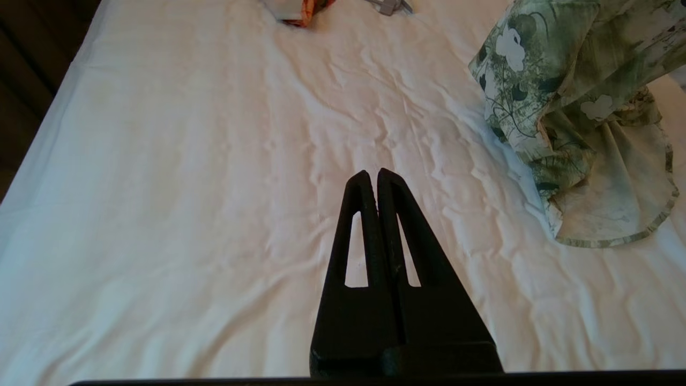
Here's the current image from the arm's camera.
**Estimate the camera's range to point (105,65). Tell me briefly.**
0.57 m or so.

**Point (120,287) is how far from the camera? Tell me briefly.**
Approximately 0.37 m.

**depth from camera for point (604,268)
Tell me briefly.**
Estimated at 0.44 m.

**Need depth of point (5,155) from the camera. Tell me briefly.**
Depth: 1.06 m.

**Looking at this photo, would you say point (612,151) is nearer to the camera than point (147,259)? (yes/no)**
no

